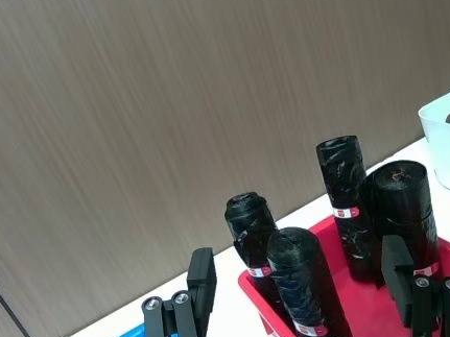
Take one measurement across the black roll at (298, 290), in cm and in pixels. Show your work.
Real size ~ 4.0 cm
Opposite edges: (281, 296), (331, 279)
Size in pixels = sqrt((331 - 281)**2 + (296 - 279)**2) = 53 px
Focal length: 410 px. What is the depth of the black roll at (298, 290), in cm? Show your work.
Distance from the camera = focal length * real size / size in pixels = 410 * 4.0 / 53 = 30.9 cm
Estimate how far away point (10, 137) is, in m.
0.460
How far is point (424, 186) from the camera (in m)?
0.333
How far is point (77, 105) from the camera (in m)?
0.485
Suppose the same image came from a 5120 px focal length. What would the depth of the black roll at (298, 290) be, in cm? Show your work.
Distance from the camera = focal length * real size / size in pixels = 5120 * 4.0 / 53 = 386.4 cm
